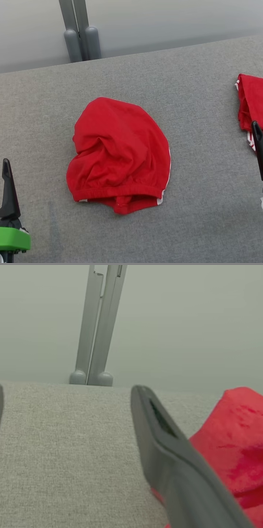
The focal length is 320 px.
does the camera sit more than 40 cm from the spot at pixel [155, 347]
yes
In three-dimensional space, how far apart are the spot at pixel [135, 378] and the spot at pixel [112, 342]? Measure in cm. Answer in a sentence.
Measured in 3D, the distance from the spot at pixel [135, 378] to the spot at pixel [112, 342] is 11.5 cm.
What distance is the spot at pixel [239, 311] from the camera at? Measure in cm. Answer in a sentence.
The range from the camera to the spot at pixel [239, 311] is 78.6 cm.
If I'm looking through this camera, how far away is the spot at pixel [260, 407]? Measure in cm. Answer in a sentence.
From where the picture was taken, the spot at pixel [260, 407] is about 25.7 cm away.
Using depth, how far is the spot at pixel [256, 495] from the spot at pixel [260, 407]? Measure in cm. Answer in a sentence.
The segment joining the spot at pixel [256, 495] and the spot at pixel [260, 407] has a length of 6.5 cm.
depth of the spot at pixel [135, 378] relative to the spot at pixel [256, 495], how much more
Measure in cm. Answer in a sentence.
The extra depth of the spot at pixel [135, 378] over the spot at pixel [256, 495] is 58.6 cm.
